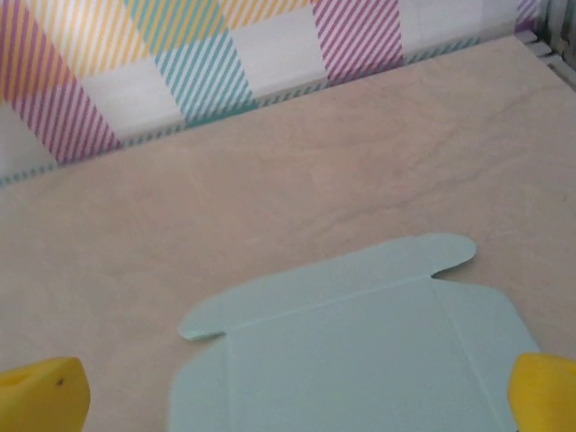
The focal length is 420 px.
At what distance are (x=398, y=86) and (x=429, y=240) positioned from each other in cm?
19.8

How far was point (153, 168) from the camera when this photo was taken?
44.9 centimetres

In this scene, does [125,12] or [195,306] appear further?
[125,12]

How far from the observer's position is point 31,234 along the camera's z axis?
43.0cm

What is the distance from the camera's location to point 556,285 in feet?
0.831

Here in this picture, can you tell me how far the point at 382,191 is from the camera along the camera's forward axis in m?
0.341

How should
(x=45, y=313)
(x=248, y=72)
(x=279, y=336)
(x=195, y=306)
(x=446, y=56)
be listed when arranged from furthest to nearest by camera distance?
(x=248, y=72)
(x=446, y=56)
(x=45, y=313)
(x=195, y=306)
(x=279, y=336)

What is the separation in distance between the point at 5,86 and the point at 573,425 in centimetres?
55.2

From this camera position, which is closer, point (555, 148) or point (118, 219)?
point (555, 148)

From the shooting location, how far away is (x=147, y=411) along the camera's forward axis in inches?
10.69

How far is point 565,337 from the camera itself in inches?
9.17

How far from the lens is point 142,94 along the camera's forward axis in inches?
18.80

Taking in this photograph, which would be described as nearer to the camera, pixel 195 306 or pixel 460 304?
pixel 460 304

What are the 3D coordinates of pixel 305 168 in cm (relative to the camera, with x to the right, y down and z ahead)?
(1.6, -4.3, 38.4)

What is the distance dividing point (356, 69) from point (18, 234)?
0.406m

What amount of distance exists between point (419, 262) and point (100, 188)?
0.337 m

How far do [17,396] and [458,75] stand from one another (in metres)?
0.436

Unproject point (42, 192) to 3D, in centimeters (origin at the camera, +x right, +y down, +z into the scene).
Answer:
(-27.8, -2.6, 47.6)

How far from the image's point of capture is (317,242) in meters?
0.325

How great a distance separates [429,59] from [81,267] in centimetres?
40.2

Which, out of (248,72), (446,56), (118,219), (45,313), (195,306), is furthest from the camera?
(248,72)

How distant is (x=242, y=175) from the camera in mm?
402

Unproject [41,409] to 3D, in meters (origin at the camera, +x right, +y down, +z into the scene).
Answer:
(-0.047, 0.037, 0.079)
